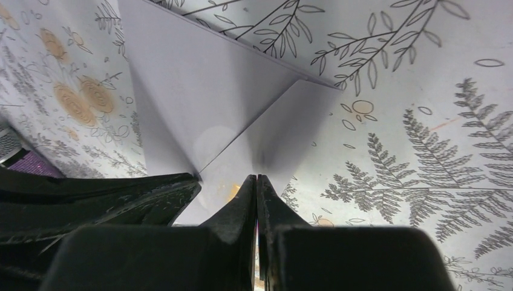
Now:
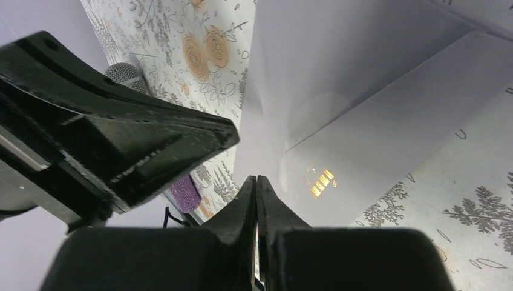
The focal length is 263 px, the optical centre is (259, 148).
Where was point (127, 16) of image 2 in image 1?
out of view
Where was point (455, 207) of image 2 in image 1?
[326, 190]
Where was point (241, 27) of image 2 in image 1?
[116, 77]
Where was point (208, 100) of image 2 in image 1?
[103, 142]
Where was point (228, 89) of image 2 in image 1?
[122, 131]
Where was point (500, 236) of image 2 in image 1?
[355, 202]
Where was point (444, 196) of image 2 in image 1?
[317, 185]
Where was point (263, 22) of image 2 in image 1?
[138, 72]
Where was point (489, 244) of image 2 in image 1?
[351, 208]
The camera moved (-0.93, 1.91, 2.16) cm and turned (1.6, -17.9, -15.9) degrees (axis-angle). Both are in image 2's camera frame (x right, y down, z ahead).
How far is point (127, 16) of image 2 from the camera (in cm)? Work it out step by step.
In image 1: out of view, so can't triangulate
Depth ≈ 30.2 cm
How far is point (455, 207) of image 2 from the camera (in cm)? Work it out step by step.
In image 1: (326, 190)
Lens distortion: small
Without the rotation = (326, 190) rotated by (-1.6, 17.9, 15.9) degrees = (406, 235)
Parallax in x = 406 − 455 = -49 px
Pixels from centre = 406 − 259 = 147 px
Depth = (focal length × move right − pixels from centre × move ahead) / parallax = (263 × (-0.93) − 147 × 2.16) / (-49) = (-244.59 − 317.52) / (-49) = -562.11 / (-49) = 11.5 cm
